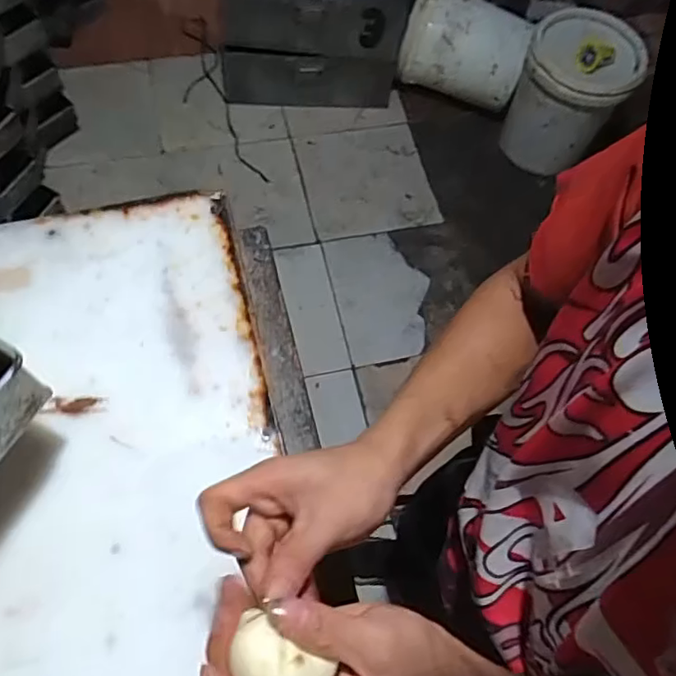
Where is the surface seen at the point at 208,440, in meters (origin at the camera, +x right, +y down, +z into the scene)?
(-0.113, 0.090, 0.507)

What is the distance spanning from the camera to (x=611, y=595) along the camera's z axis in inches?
11.78

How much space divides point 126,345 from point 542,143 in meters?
1.46

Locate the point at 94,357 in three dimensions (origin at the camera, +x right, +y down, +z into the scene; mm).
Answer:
(-222, 18, 528)

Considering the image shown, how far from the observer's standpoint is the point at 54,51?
165.5 centimetres

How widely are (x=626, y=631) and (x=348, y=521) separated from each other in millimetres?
146

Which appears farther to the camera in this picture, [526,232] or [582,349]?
[526,232]

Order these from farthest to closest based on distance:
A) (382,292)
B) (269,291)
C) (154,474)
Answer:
(382,292)
(269,291)
(154,474)

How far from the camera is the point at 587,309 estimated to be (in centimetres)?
34.4

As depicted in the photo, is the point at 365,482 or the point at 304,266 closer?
the point at 365,482

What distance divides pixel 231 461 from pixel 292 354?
0.12m

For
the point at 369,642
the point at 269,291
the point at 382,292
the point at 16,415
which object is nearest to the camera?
the point at 369,642

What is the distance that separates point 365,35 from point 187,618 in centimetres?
162.6

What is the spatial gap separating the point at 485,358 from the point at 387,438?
11.5cm

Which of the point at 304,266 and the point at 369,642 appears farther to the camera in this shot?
the point at 304,266

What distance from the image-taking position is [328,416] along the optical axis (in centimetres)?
144.6

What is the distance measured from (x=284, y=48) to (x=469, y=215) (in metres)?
0.69

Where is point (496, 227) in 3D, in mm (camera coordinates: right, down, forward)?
(462, -321, 1693)

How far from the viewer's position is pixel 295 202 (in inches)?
66.27

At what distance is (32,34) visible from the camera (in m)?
1.34

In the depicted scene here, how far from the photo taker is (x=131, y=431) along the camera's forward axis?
507 millimetres

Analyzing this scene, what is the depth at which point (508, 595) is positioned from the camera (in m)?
0.44

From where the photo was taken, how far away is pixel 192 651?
444 millimetres
